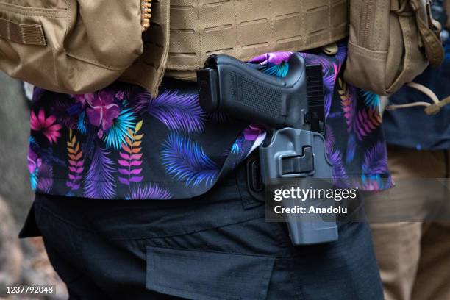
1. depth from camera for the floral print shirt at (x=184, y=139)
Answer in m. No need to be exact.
Looks like 1.15 m.
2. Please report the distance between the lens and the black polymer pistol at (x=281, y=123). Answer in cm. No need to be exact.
It's 115 cm away.
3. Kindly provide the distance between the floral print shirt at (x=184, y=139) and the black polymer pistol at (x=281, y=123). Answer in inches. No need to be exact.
Roughly 4 in in a straight line.
